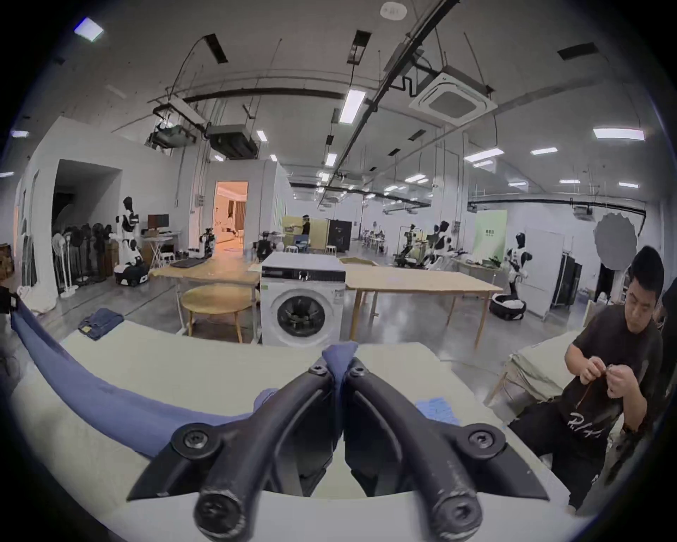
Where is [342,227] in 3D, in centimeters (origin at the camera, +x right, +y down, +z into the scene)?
(17.4, -169.5, 774.5)

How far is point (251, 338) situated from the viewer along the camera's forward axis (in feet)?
5.855

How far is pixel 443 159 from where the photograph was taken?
5.318 m

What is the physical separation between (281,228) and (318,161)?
3.697m

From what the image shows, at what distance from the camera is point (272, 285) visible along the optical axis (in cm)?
128.1

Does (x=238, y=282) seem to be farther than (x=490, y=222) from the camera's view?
No

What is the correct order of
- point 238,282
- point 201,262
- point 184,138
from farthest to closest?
point 184,138, point 201,262, point 238,282

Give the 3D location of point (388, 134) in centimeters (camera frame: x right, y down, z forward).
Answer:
(195.1, -536.5, 657.2)

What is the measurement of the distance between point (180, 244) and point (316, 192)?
5.395 metres

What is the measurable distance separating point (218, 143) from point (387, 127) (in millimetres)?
5708

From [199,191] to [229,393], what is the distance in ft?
20.907

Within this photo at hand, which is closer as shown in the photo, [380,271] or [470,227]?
[380,271]

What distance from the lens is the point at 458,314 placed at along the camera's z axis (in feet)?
9.532

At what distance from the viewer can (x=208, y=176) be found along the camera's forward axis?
4.993 meters

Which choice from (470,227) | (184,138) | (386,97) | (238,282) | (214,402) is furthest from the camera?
(470,227)

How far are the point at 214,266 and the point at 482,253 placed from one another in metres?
5.196

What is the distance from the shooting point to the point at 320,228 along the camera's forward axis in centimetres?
755.8

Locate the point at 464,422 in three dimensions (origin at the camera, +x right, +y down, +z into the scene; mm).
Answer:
(419, 504, 452)

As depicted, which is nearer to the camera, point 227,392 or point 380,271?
point 227,392

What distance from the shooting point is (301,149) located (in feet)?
25.577

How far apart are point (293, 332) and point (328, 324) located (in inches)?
10.37

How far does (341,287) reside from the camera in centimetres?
135.8

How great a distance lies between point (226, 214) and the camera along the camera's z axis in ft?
18.691
